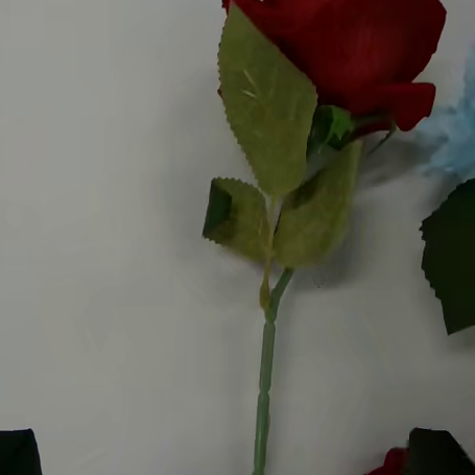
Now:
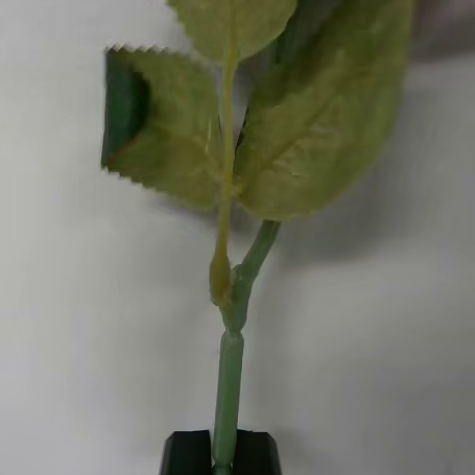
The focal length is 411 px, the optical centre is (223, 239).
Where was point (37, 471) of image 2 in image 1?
out of view
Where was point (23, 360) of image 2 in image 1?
out of view
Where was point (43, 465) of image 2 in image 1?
out of view
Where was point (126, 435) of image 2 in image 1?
out of view
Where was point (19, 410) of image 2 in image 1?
out of view
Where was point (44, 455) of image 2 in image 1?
out of view
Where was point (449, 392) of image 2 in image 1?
out of view
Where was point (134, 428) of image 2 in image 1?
out of view
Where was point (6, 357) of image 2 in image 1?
out of view
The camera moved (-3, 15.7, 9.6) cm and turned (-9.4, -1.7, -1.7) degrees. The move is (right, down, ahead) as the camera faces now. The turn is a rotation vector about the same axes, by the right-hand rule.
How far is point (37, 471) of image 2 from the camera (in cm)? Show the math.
Same point in image 1: out of view, so can't triangulate
Estimated depth ≈ 12.4 cm
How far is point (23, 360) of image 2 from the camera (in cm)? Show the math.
Same point in image 1: out of view, so can't triangulate
Estimated depth ≈ 12.3 cm
